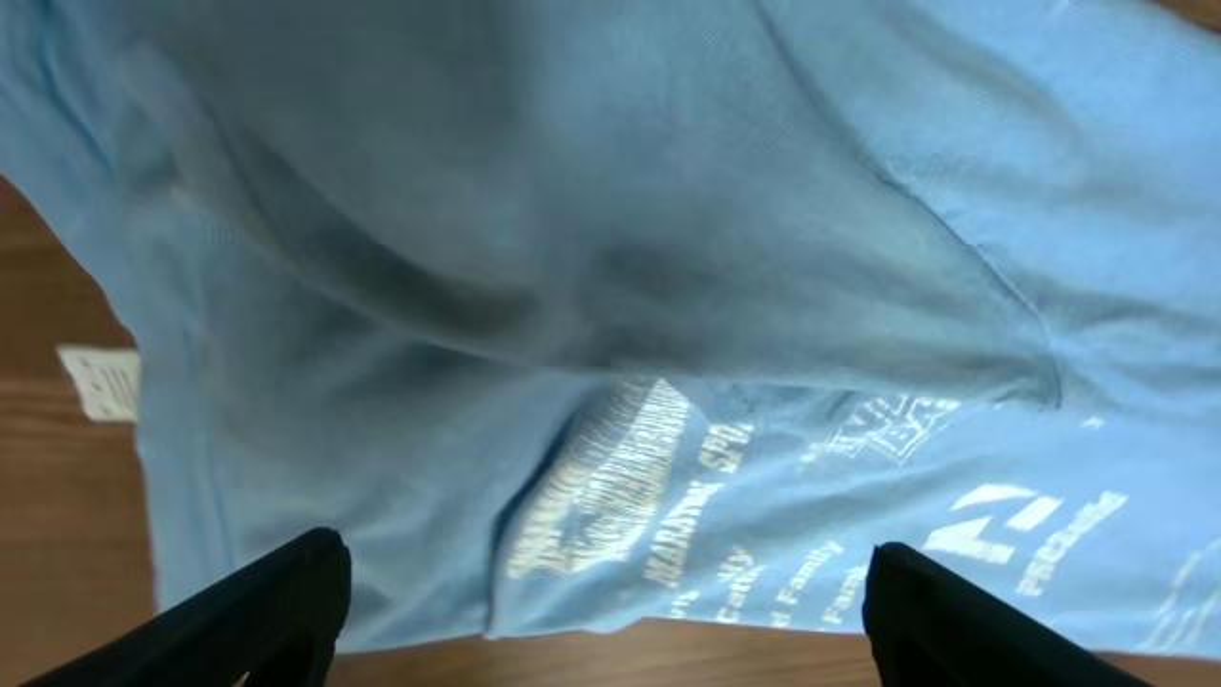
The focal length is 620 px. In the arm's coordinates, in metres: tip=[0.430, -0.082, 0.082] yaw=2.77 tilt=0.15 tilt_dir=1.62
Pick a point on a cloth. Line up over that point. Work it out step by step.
Cloth: at (641, 298)
Where the gripper would land: (590, 292)
Gap right in the picture ≈ 0.014 m
Gap up in the picture ≈ -0.002 m
Picture right, in the arm's axes = (cos(yaw), sin(yaw)) = (cos(2.77), sin(2.77)) = (-0.932, 0.363)
Picture up, in the arm's axes = (-sin(yaw), cos(yaw)) = (-0.363, -0.932)
Move = gap right × picture right + gap up × picture up = 0.014 × (-0.932, 0.363) + (-0.002) × (-0.363, -0.932) = (-0.012, 0.007) m
New position = tip + move = (0.430, -0.082) + (-0.012, 0.007) = (0.418, -0.075) m
Length of the move = √((-0.012)² + 0.007²) = 0.014 m
Already lined up (within 0.02 m)? 0.014 < 0.02, so yes
